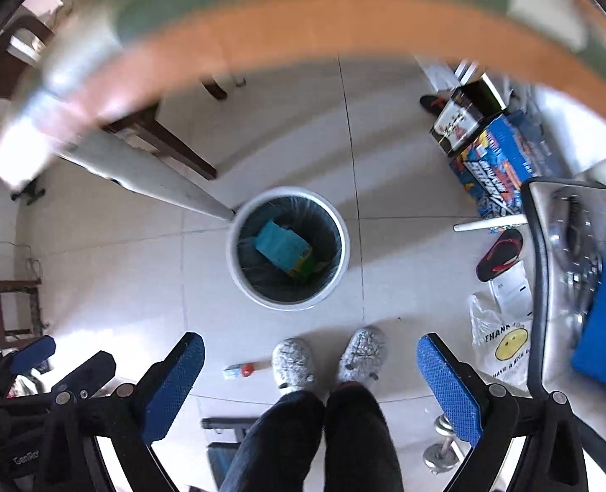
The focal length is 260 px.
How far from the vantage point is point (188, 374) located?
0.088 meters

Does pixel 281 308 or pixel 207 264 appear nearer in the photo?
pixel 281 308

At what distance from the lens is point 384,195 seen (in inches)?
28.94

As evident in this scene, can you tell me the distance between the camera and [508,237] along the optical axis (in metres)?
0.644

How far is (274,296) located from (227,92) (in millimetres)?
813

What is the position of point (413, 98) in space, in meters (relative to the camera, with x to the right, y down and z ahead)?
(0.388, -0.539, 0.756)

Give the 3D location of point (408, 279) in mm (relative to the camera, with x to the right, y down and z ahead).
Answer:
(308, 94, 701)

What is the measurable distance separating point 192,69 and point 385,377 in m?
0.814

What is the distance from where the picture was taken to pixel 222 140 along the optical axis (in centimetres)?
82.3

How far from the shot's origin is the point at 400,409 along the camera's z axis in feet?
2.153

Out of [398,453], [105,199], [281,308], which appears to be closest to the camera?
[281,308]

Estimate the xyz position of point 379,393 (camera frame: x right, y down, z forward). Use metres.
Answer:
(0.234, 0.452, 0.672)

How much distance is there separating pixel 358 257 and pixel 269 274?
10.66 inches

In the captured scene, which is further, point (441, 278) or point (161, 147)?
point (441, 278)

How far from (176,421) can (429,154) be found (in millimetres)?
1337

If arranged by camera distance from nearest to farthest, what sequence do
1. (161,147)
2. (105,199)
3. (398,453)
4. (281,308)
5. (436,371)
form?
(436,371) < (281,308) < (161,147) < (398,453) < (105,199)

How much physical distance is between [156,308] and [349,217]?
2.382 feet

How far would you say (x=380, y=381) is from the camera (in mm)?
677

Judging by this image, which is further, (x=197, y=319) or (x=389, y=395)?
(x=197, y=319)

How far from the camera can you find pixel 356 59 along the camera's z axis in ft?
2.624

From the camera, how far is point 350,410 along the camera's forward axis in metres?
0.454

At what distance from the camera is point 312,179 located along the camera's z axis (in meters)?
0.767

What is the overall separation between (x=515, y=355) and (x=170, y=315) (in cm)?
114.1
